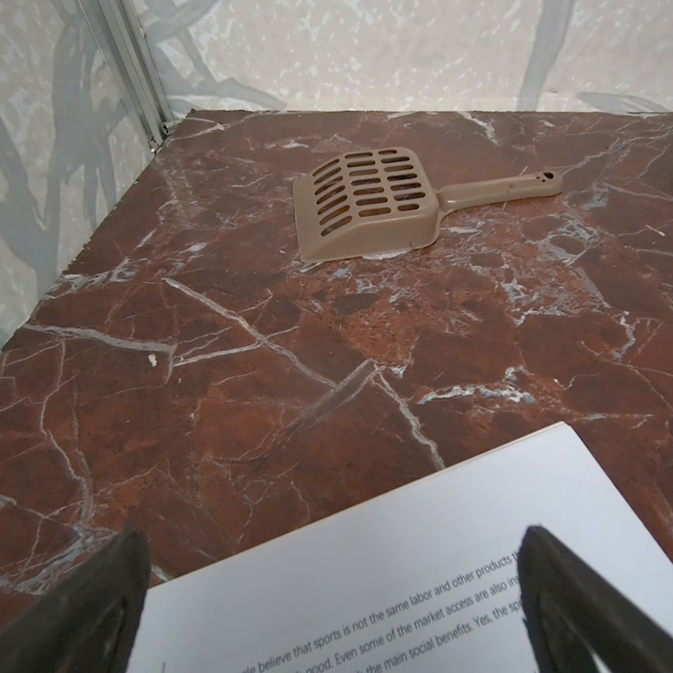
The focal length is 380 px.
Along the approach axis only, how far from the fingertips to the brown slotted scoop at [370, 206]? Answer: Approx. 0.191 m.
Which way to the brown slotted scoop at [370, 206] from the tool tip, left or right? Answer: For the brown slotted scoop at [370, 206], it's right.
